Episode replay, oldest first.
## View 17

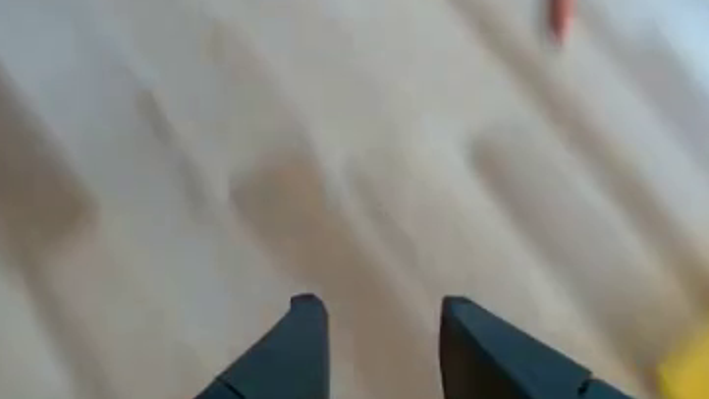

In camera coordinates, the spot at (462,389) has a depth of 3.6 inches.
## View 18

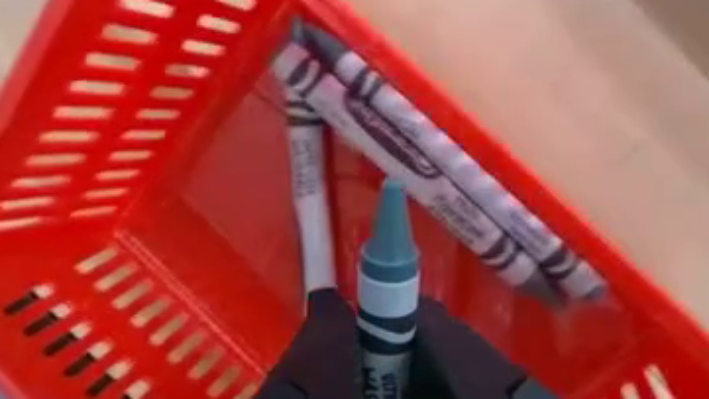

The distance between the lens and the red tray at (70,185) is 6.0 inches.
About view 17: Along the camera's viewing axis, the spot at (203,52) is 10.6 inches out.
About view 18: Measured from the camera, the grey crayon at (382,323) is 3.5 inches away.
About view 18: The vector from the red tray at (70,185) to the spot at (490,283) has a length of 4.2 inches.
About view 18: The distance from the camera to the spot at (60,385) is 5.6 inches.
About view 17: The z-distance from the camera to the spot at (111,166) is 10.0 inches.
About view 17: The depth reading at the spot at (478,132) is 11.0 inches.
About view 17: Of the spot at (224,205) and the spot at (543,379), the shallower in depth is the spot at (543,379).
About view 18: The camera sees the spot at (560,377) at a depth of 6.3 inches.
